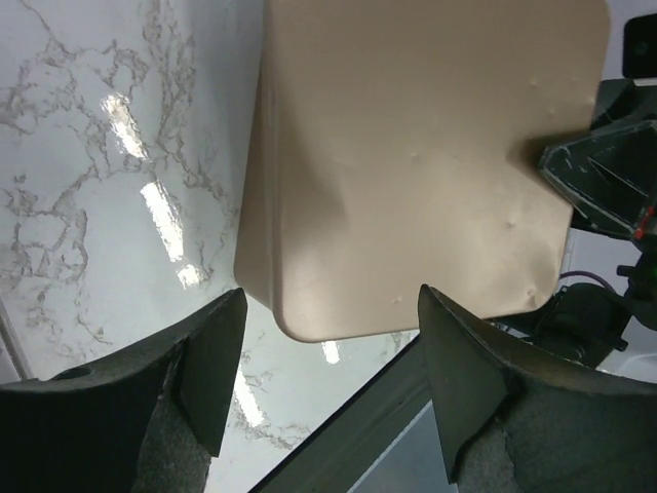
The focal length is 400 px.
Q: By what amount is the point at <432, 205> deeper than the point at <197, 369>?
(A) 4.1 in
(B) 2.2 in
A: (A) 4.1 in
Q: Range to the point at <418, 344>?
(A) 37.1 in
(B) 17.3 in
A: (B) 17.3 in
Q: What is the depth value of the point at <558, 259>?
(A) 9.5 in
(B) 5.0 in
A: (A) 9.5 in
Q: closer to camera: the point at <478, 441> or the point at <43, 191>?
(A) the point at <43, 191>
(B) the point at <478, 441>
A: (B) the point at <478, 441>
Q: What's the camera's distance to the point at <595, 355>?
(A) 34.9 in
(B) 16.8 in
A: (B) 16.8 in
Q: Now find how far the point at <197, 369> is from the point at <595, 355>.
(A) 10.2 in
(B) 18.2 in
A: (B) 18.2 in
